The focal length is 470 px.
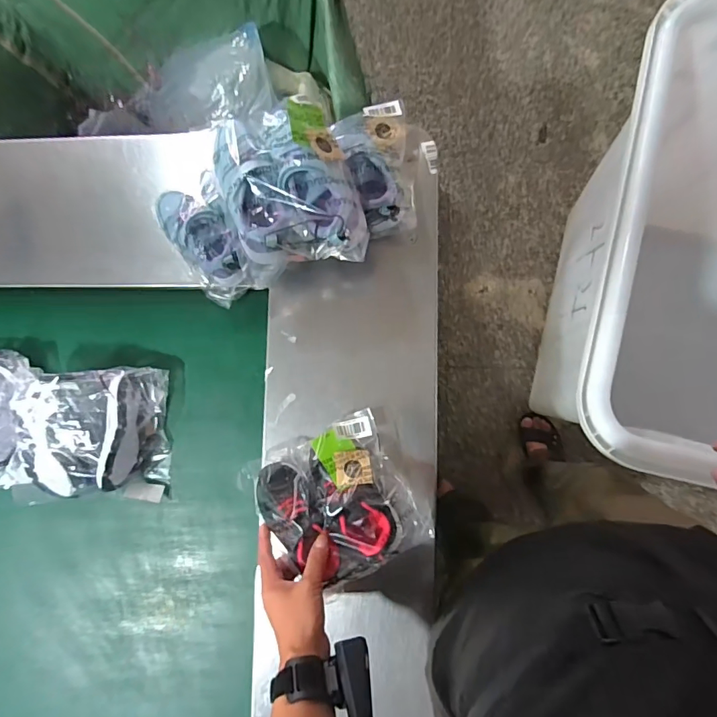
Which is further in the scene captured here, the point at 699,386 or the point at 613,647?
the point at 699,386

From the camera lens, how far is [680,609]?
34.2 cm

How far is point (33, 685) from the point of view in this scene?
69.6cm

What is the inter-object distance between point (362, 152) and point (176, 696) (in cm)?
80.7

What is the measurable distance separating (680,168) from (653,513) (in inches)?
33.98

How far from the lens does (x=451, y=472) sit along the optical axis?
1.344m

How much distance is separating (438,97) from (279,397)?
1191 millimetres

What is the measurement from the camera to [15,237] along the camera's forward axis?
113.8 cm

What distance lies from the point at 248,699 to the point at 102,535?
0.319 meters

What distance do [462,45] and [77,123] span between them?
1.107 meters

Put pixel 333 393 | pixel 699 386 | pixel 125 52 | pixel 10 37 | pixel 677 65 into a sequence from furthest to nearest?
pixel 699 386, pixel 125 52, pixel 10 37, pixel 677 65, pixel 333 393

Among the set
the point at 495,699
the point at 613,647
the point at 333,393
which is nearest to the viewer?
the point at 613,647

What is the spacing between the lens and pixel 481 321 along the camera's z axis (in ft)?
4.399

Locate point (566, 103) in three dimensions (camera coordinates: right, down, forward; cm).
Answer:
(60.6, -74.3, 137.1)

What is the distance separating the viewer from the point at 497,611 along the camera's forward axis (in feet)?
1.470

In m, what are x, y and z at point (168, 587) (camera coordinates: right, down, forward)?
(-0.278, 0.336, 0.689)

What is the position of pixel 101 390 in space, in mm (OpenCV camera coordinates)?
(-363, 45, 663)

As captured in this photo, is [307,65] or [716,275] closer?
[307,65]

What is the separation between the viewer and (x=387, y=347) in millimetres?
661

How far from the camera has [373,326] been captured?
66.2cm

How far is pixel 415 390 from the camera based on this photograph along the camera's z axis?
2.141 ft

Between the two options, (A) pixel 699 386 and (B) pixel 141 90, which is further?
(A) pixel 699 386

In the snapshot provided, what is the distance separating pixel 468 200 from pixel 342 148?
2.793ft
